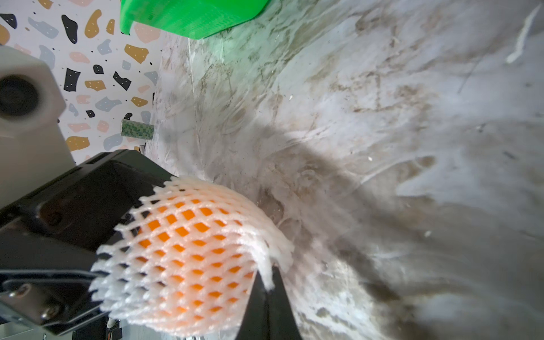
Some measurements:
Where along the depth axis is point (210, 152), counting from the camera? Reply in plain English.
Seen from the camera, point (210, 152) lies at a depth of 25 cm.
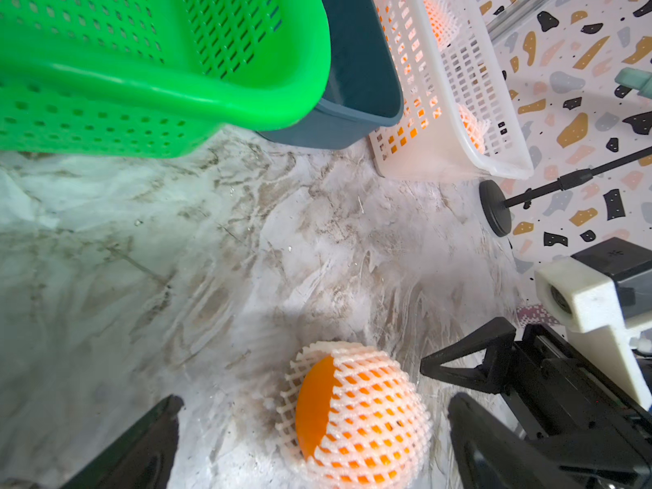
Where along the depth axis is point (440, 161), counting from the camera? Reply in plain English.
Seen from the camera, point (440, 161) lies at a depth of 27 cm.
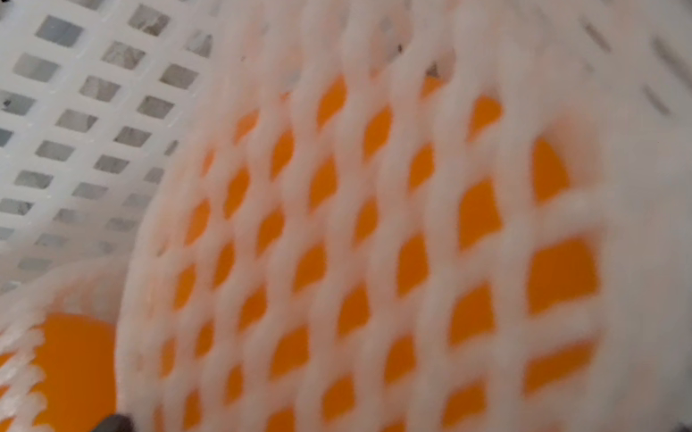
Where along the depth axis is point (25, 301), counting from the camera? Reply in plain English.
Seen from the camera, point (25, 301) lies at a depth of 15 cm.
